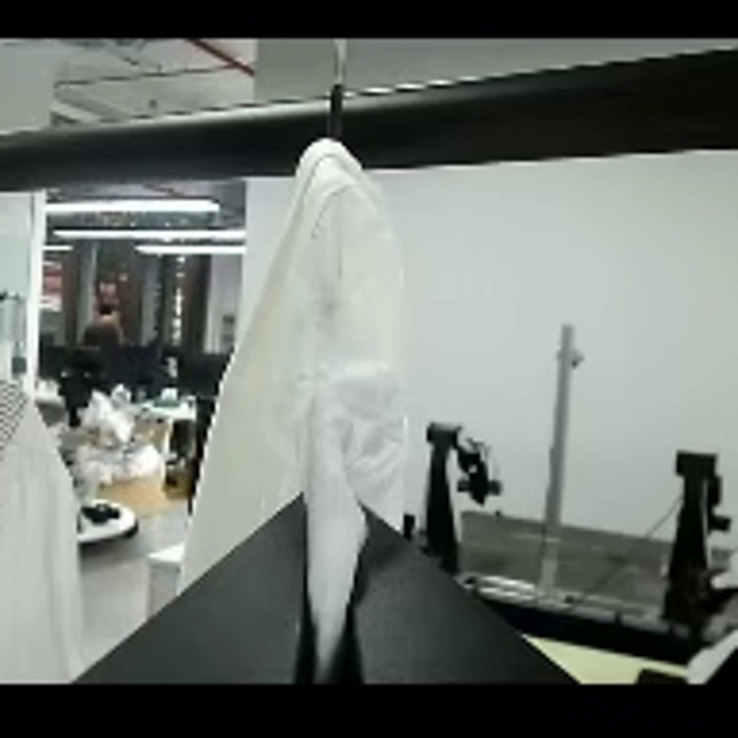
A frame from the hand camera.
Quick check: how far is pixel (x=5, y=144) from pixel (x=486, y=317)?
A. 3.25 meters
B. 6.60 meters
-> A
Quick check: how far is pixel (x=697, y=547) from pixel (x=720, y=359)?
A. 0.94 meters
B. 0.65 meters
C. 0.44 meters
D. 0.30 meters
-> A
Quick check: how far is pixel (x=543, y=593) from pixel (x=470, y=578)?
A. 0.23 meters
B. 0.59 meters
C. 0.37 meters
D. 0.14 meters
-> A
